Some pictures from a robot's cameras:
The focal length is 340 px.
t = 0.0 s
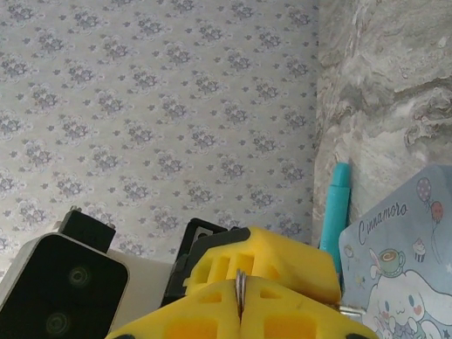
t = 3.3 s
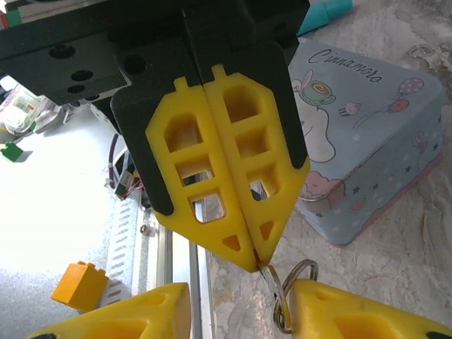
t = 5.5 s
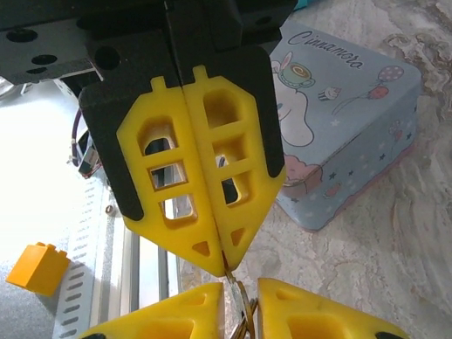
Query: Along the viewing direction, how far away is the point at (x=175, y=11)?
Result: About 0.086 metres
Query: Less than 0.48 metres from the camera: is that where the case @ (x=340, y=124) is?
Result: Yes
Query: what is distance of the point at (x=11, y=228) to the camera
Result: About 0.427 metres
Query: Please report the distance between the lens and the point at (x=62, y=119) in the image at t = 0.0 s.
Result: About 0.693 metres
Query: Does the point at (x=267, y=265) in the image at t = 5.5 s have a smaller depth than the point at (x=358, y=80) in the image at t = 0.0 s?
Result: Yes
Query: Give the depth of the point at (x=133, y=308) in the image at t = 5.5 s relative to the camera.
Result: About 0.294 metres
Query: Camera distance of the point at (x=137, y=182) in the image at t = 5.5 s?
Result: About 0.094 metres
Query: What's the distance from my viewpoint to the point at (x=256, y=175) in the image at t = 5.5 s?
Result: About 0.103 metres
